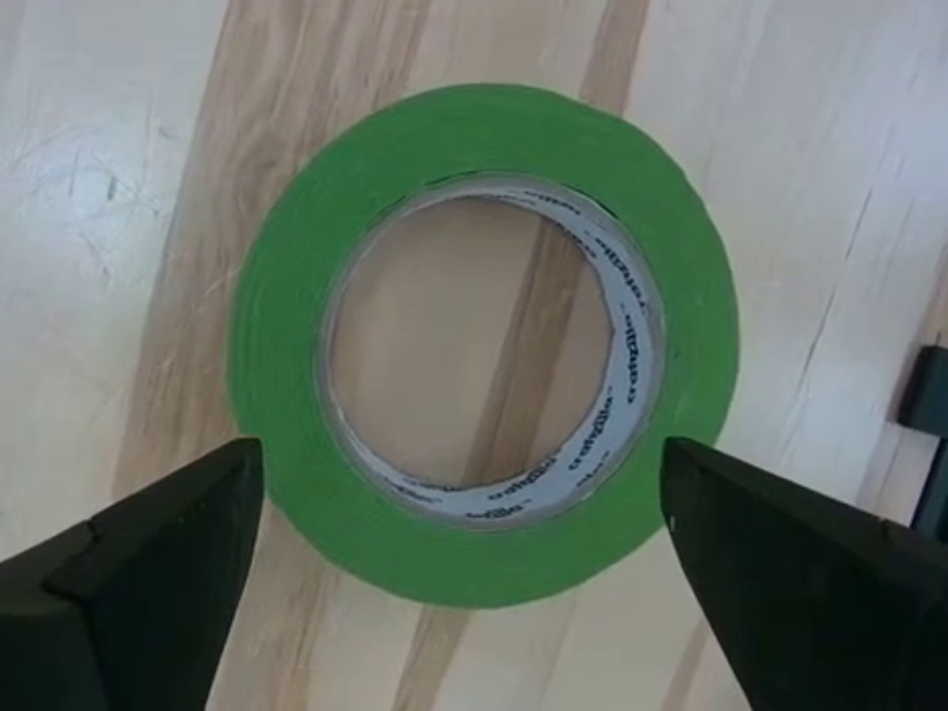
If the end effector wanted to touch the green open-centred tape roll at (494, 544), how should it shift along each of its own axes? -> 1.3 centimeters to the right, 5.4 centimeters down and 5.3 centimeters forward.
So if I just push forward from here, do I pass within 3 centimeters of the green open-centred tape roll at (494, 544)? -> No.
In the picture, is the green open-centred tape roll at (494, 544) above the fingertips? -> No.
